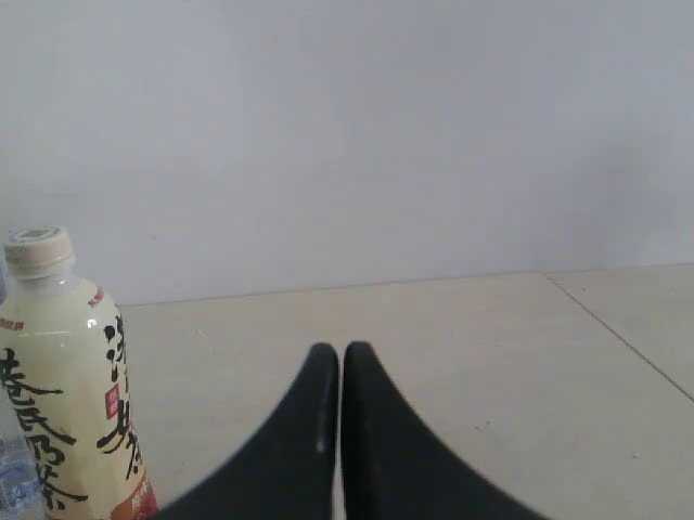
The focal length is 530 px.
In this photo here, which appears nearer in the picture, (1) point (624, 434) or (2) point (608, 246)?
(1) point (624, 434)

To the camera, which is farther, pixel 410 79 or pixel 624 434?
pixel 410 79

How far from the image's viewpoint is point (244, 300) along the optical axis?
0.663m

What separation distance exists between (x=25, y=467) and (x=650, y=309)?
61.9 cm

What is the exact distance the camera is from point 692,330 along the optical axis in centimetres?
55.7

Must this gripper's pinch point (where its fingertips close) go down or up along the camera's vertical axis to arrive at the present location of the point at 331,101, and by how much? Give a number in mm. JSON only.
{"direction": "up", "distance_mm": 181}

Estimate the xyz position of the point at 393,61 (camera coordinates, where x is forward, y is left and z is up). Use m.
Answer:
(0.580, -0.051, 0.190)

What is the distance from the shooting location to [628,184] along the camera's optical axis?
67.0cm

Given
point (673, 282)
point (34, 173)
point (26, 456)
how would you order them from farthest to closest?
point (673, 282) > point (34, 173) > point (26, 456)

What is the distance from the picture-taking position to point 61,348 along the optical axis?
26.6cm

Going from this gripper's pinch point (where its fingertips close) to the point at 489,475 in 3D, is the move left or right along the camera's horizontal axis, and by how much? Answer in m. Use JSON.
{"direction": "right", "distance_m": 0.102}

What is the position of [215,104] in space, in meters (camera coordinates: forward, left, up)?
(0.579, 0.141, 0.143)

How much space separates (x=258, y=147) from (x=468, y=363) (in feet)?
1.056

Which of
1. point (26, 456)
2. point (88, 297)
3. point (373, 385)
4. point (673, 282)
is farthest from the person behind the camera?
point (673, 282)

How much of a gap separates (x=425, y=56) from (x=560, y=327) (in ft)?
1.065

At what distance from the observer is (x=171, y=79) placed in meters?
0.565

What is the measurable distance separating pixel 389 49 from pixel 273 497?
0.565 meters

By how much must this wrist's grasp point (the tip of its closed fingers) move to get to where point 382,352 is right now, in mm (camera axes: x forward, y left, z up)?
(416, -37, -84)

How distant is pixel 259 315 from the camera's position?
0.622m

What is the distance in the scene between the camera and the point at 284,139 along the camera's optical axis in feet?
1.971

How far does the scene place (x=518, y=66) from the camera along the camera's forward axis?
1.956 ft

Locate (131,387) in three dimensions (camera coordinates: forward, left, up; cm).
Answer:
(49.8, 19.8, -13.9)

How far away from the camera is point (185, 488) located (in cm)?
38.0

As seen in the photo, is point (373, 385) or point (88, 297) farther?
point (88, 297)

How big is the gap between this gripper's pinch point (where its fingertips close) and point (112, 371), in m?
0.213

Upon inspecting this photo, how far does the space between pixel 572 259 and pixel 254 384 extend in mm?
448

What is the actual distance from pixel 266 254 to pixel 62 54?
300mm
